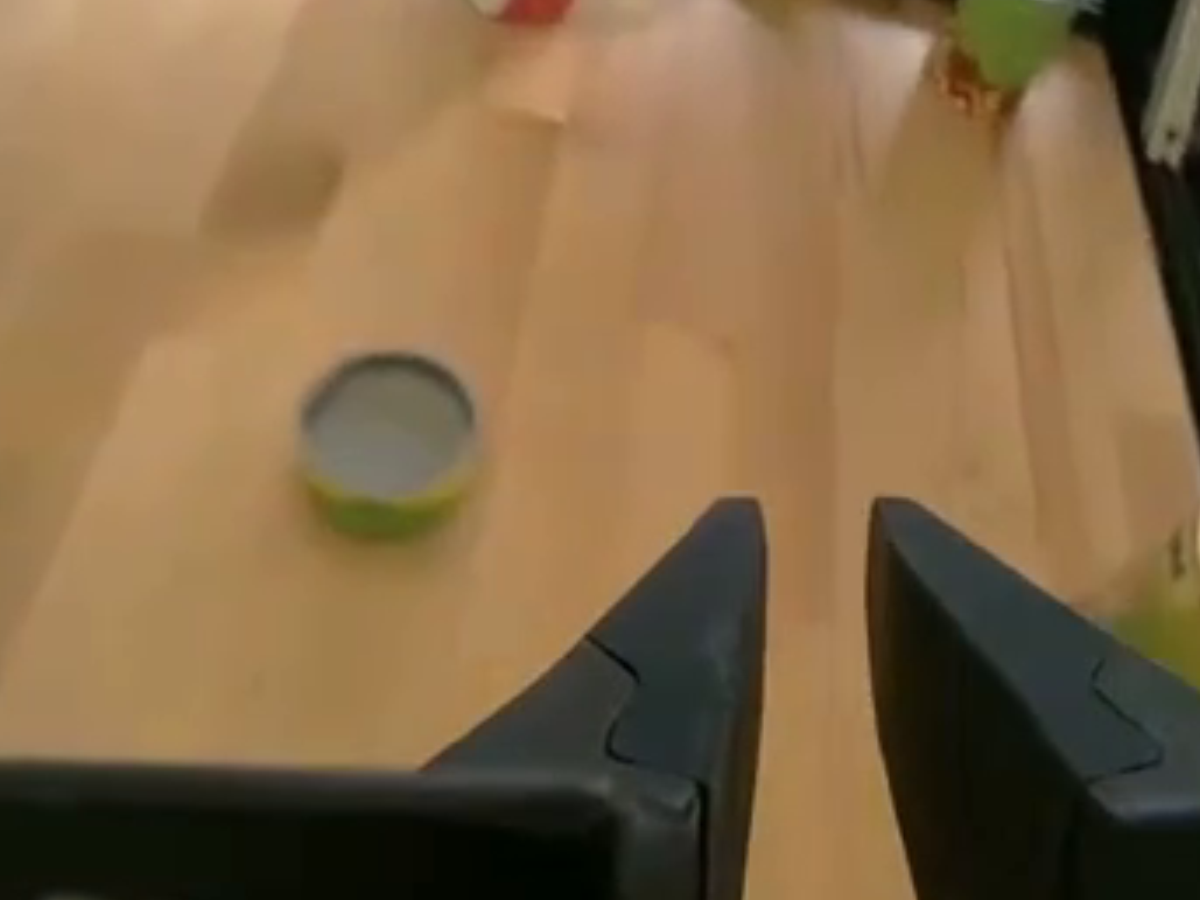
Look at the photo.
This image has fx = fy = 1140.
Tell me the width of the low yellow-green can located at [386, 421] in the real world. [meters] 0.062 m
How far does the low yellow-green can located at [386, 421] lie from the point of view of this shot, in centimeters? 41.8 cm
